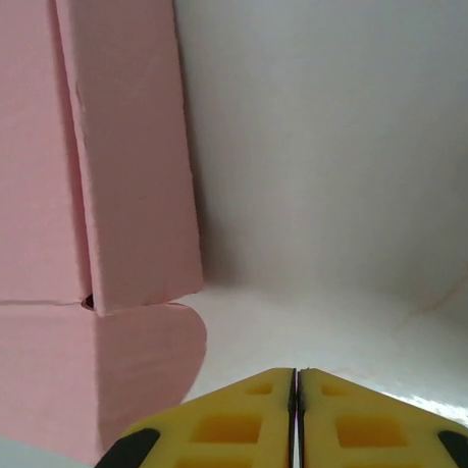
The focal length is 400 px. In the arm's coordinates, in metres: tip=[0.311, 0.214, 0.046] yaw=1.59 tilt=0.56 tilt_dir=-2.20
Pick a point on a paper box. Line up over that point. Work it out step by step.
Paper box: at (29, 204)
Going straight down, the gripper lands at: (343, 343)
Gap right in the image ≈ -0.073 m
Gap up in the image ≈ 0.042 m
Image right, in the arm's axes = (cos(yaw), sin(yaw)) = (cos(1.59), sin(1.59)) = (-0.019, 1.000)
Image up, in the arm's axes = (-sin(yaw), cos(yaw)) = (-1.000, -0.019)
Move = gap right × image right + gap up × image up = -0.073 × (-0.019, 1.000) + 0.042 × (-1.000, -0.019) = (-0.041, -0.074) m
New position = tip + move = (0.311, 0.214) + (-0.041, -0.074) = (0.270, 0.140) m
Length of the move = √((-0.041)² + (-0.074)²) = 0.085 m
Lined up before moving (within 0.02 m)? 0.085 ≥ 0.02, so no
